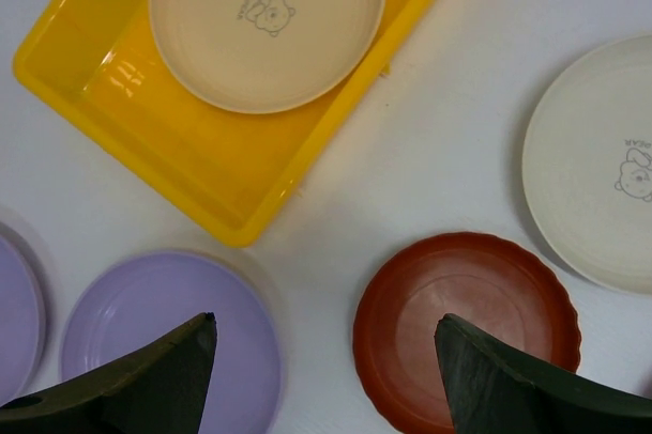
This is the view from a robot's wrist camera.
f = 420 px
Prompt: After spinning the image half a turn, is the round cream plastic plate at (595, 157) on the left-hand side?
Response: yes

Prompt: To set a cup down right next to the round cream plastic plate at (595, 157), which side of the image should it go on, right or left?
Response: right

